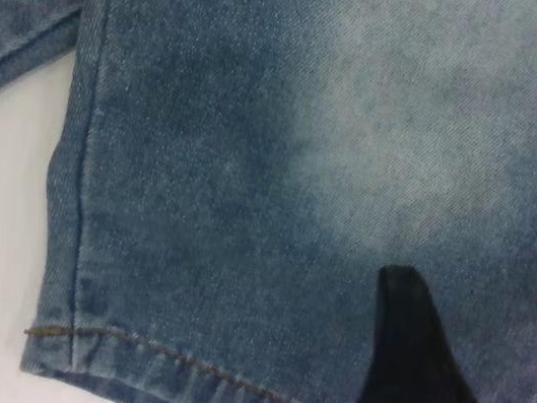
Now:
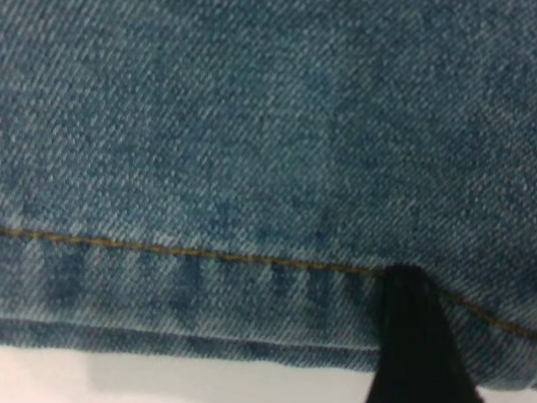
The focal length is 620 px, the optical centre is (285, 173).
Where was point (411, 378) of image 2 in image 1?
on the gripper
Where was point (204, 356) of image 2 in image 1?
out of view
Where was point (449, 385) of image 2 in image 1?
on the gripper
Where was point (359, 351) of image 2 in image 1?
out of view
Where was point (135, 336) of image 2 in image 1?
out of view
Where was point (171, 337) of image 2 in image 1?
out of view
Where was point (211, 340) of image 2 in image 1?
out of view
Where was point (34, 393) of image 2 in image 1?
out of view
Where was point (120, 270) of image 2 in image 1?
out of view
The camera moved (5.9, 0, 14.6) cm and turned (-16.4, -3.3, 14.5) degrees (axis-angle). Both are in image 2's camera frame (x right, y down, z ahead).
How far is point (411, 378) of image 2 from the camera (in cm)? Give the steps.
Same point in image 1: it moves with the camera, so can't triangulate
Estimated depth ~ 8.6 cm
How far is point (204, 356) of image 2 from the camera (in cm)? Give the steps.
Same point in image 1: out of view, so can't triangulate
Estimated depth ~ 12.4 cm
